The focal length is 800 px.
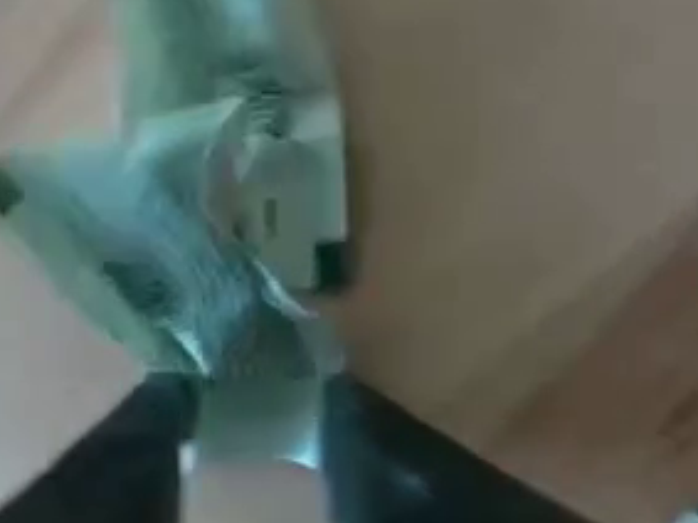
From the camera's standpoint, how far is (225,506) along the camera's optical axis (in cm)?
11.6

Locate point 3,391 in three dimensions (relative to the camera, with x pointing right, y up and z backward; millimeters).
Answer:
(-51, -19, -111)

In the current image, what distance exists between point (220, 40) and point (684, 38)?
52 millimetres

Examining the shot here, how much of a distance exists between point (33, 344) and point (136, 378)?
0.02 meters

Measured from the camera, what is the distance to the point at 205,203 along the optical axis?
0.10 m

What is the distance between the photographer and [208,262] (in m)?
0.10

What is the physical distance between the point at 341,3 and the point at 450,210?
0.094ft

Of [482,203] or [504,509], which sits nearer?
[504,509]

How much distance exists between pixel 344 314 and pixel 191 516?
0.130 ft

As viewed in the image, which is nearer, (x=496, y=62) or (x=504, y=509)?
(x=504, y=509)

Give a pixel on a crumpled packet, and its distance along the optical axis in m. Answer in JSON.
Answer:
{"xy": [186, 233], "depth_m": 0.096}

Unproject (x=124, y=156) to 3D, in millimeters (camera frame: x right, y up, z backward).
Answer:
(-27, 13, -95)

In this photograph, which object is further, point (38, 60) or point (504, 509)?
point (38, 60)

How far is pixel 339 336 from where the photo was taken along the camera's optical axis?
0.353ft

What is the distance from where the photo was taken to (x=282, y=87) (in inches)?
3.72

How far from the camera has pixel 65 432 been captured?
0.11 metres

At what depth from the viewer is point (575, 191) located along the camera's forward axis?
0.10 meters

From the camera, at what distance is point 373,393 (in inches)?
4.02
